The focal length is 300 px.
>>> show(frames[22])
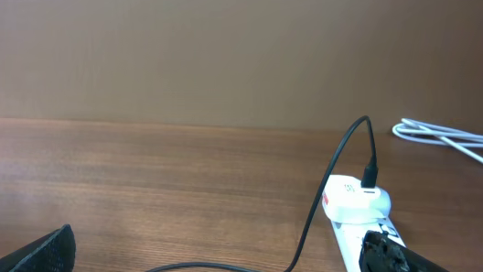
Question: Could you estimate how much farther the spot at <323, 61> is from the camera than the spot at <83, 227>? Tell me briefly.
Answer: I'd say 9.5 in.

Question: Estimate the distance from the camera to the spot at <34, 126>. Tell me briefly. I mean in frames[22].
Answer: 23.8 in or so.

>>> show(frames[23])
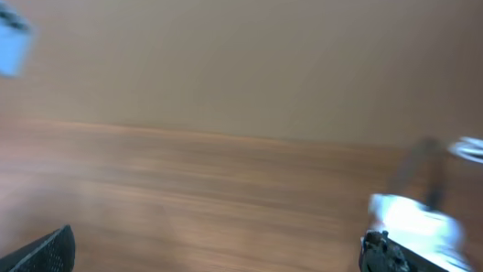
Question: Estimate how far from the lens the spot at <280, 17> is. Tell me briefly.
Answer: Depth: 21.6 in.

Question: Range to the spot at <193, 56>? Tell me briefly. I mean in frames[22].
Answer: 23.0 in from the camera.

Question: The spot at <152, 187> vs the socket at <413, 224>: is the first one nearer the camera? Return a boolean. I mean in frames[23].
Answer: false

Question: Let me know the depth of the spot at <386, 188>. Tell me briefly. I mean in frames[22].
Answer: Depth: 18.2 in.

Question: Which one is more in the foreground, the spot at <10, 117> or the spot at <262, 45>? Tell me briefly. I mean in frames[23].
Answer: The nearer one is the spot at <262, 45>.

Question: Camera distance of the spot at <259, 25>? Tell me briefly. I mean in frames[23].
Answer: Somewhere near 22.1 in.

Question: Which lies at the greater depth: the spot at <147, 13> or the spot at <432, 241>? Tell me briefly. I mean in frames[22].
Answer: That's the spot at <147, 13>.

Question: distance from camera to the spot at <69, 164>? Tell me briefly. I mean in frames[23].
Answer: Depth: 20.3 in.

